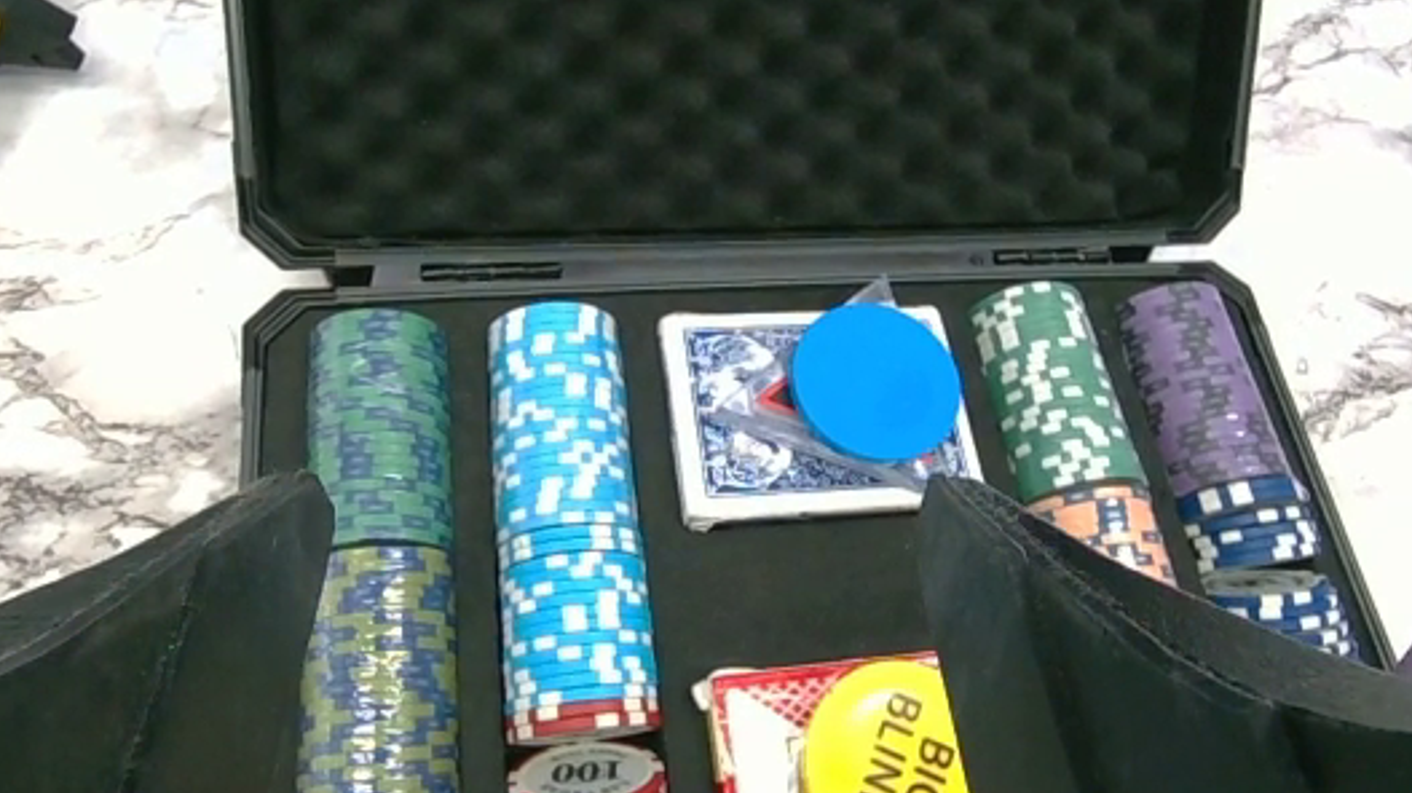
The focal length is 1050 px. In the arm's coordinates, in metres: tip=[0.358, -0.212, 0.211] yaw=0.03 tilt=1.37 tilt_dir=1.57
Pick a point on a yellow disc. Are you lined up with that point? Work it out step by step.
Yellow disc: pixel (882, 764)
Going straight down, the gripper lands at: (562, 685)
Offset right in the image ≈ 0.077 m
Offset up in the image ≈ -0.018 m
Image right, in the arm's axes = (cos(yaw), sin(yaw)) = (cos(0.03), sin(0.03)) = (1.000, 0.030)
Image up, in the arm's axes = (-sin(yaw), cos(yaw)) = (-0.030, 1.000)
Move = offset right × image right + offset up × image up = 0.077 × (1.000, 0.030) + (-0.018) × (-0.030, 1.000) = (0.078, -0.016) m
Goal = tip + move = (0.358, -0.212) + (0.078, -0.016) = (0.436, -0.228) m
Length of the move = √(0.078² + (-0.016)²) = 0.080 m
Lined up (within 0.02 m)? 0.080 ≥ 0.02, so no
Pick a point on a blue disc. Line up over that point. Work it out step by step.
Blue disc: pixel (877, 381)
Going straight down, the gripper lands at: (562, 685)
Offset right in the image ≈ 0.086 m
Offset up in the image ≈ 0.086 m
Image right, in the arm's axes = (cos(yaw), sin(yaw)) = (cos(0.03), sin(0.03)) = (1.000, 0.030)
Image up, in the arm's axes = (-sin(yaw), cos(yaw)) = (-0.030, 1.000)
Move = offset right × image right + offset up × image up = 0.086 × (1.000, 0.030) + 0.086 × (-0.030, 1.000) = (0.083, 0.089) m
Goal = tip + move = (0.358, -0.212) + (0.083, 0.089) = (0.441, -0.123) m
Length of the move = √(0.083² + 0.089²) = 0.122 m
Lined up already (within 0.02 m)? 0.122 ≥ 0.02, so no
